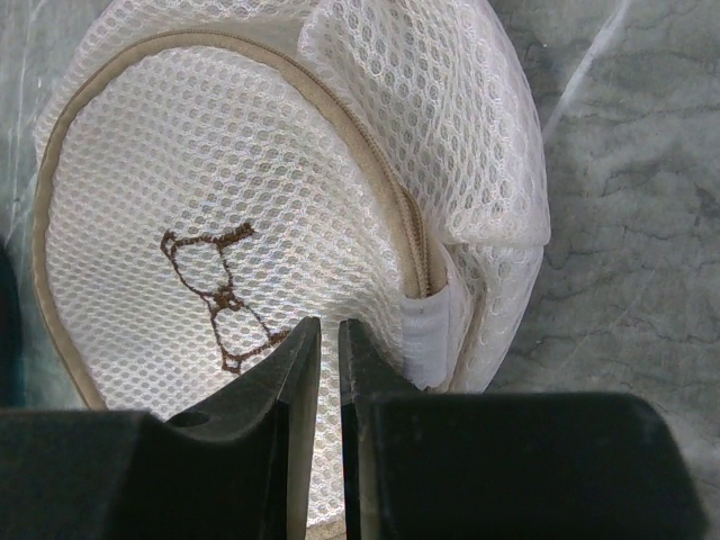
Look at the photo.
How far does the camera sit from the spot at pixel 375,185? 0.120 metres
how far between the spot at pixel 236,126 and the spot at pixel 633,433 0.130 metres
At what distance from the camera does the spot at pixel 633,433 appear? 0.033 metres
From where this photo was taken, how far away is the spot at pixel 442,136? 0.116 metres
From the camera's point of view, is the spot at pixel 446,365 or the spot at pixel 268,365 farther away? the spot at pixel 446,365
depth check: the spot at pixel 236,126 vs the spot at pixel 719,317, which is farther the spot at pixel 236,126
